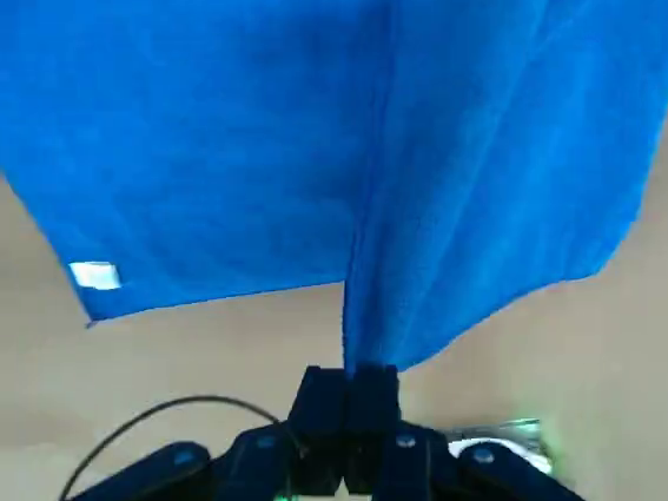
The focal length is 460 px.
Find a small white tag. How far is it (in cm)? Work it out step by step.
Location: (96, 274)
Edge pixels: (73, 275), (118, 275)
Size in the image = 118 − 73 = 45 px
True size ≈ 3.5 cm
Depth = focal length × true size / size in the image = 460 × 3.5 / 45 = 35.8 cm
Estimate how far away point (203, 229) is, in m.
0.346
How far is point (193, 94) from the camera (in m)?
0.287
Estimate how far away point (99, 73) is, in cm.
27.8
